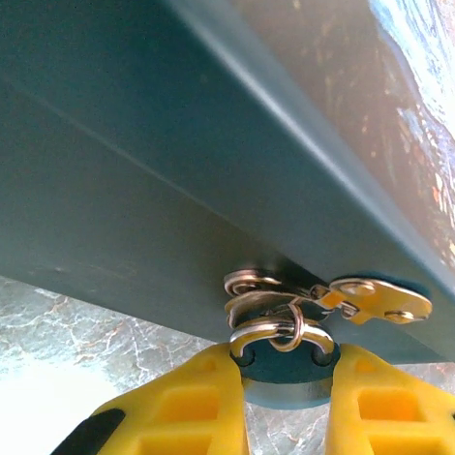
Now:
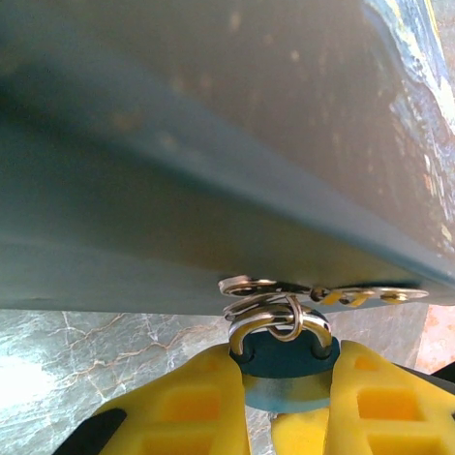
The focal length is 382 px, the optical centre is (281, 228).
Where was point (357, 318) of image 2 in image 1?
hidden
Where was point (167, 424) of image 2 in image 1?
on the gripper
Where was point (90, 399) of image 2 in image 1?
hidden
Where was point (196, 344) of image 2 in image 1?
hidden
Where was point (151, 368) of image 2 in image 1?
hidden
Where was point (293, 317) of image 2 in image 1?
moved
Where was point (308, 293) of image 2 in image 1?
on the gripper
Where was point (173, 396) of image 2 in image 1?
on the gripper
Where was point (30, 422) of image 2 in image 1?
hidden
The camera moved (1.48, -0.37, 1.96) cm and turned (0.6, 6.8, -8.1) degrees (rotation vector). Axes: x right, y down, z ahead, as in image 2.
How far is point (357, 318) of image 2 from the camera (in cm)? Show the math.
In image 1: hidden, so can't triangulate
Estimated depth ≈ 34.1 cm
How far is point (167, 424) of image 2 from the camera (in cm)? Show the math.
In image 1: it moves with the camera, so can't triangulate
Estimated depth ≈ 6.0 cm
